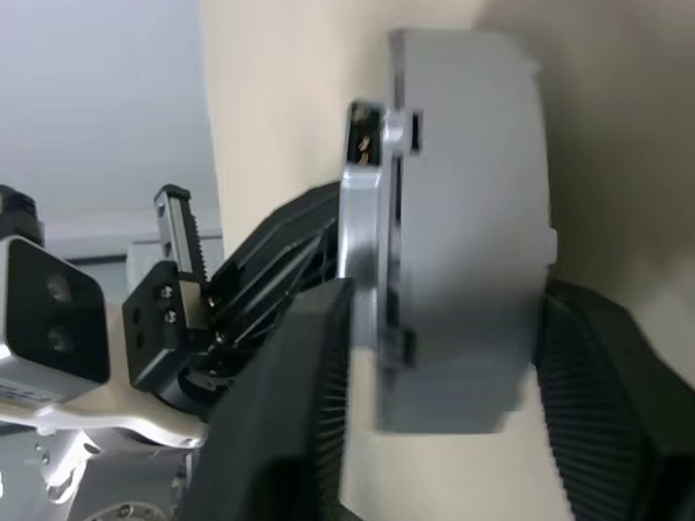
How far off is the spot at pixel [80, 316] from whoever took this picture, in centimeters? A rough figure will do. 16 cm
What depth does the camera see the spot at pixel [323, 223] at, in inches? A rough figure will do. 6 in
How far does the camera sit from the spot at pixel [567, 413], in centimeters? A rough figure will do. 8 cm
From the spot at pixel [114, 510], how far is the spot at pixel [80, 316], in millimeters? 111 mm
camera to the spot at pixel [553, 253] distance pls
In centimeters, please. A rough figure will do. 8 cm
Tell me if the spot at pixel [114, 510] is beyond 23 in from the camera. no
